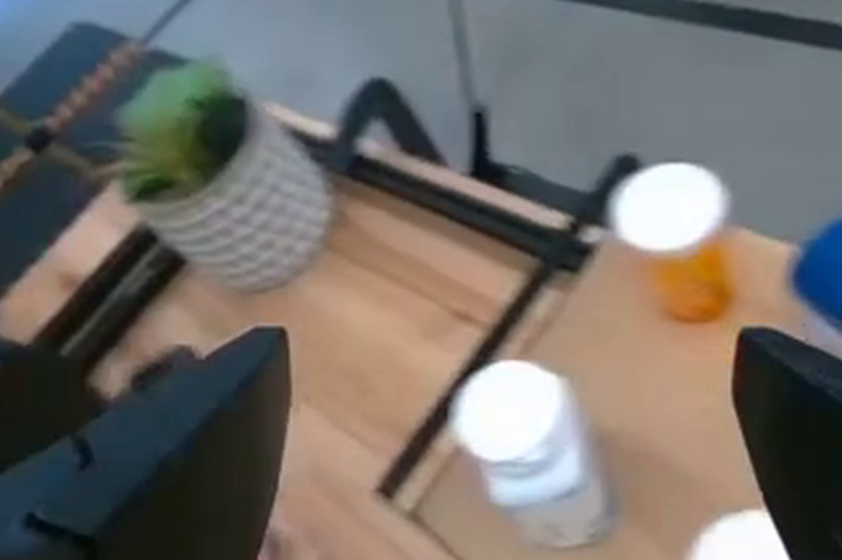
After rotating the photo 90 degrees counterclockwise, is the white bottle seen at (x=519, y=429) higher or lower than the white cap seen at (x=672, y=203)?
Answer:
Lower
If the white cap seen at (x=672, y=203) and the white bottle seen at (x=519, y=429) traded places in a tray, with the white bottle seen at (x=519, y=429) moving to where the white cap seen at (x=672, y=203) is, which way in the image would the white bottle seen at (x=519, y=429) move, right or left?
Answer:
Right
